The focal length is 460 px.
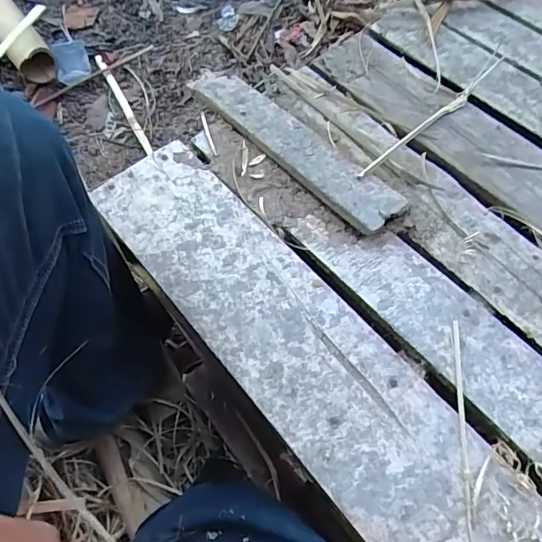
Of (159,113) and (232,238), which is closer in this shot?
(232,238)

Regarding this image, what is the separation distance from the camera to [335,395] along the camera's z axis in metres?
0.381

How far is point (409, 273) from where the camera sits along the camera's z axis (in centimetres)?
43.7

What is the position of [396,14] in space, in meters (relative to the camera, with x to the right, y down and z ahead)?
(0.172, -0.351, 0.636)

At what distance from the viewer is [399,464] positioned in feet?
1.158

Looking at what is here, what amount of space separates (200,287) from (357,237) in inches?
6.30

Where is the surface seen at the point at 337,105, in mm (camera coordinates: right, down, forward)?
(78, -194, 544)

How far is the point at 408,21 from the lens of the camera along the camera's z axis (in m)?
0.621

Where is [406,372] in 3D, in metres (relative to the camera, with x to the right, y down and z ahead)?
(0.114, 0.085, 0.388)

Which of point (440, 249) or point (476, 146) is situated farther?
point (476, 146)

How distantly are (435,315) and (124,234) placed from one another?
309mm

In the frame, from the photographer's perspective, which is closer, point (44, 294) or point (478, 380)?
point (44, 294)

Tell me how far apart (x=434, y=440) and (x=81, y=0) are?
4.172 ft

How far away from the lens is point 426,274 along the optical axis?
436mm

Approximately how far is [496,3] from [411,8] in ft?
0.406

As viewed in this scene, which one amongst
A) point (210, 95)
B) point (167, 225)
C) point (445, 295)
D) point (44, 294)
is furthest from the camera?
point (210, 95)

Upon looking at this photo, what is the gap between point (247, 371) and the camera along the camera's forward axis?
39.4 cm

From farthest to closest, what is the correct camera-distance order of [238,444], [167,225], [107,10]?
[107,10] > [238,444] > [167,225]

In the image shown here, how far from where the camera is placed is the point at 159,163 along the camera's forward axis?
50.9 cm

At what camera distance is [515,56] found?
580 mm

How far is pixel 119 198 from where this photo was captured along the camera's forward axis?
48.5cm

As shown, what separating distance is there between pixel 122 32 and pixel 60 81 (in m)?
0.223

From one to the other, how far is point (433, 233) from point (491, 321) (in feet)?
0.329
